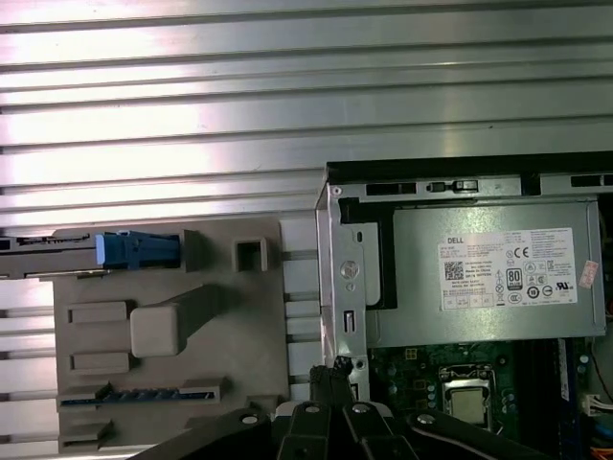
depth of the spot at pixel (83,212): 37 cm.
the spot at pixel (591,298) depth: 21 cm.
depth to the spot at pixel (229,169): 37 cm.
